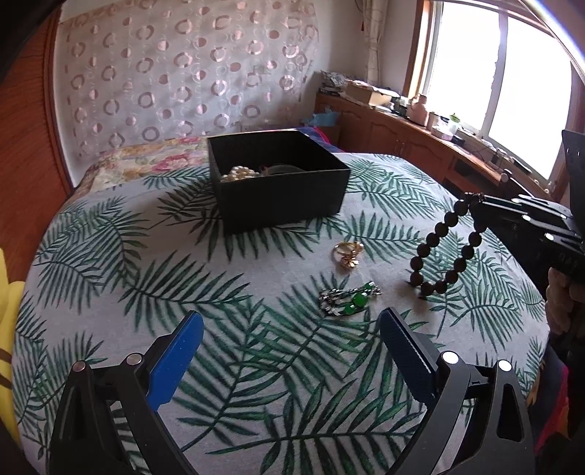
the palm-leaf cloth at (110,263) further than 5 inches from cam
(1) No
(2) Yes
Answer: (2) Yes
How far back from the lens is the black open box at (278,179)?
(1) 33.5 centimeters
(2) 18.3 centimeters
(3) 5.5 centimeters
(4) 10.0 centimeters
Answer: (2) 18.3 centimeters
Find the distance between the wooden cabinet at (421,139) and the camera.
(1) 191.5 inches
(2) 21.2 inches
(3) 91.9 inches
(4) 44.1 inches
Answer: (4) 44.1 inches
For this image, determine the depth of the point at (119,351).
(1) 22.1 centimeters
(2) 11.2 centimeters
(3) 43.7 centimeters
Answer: (2) 11.2 centimeters
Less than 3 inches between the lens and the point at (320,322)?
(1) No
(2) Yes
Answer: (1) No
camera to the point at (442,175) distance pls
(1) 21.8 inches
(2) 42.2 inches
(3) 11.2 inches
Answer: (2) 42.2 inches
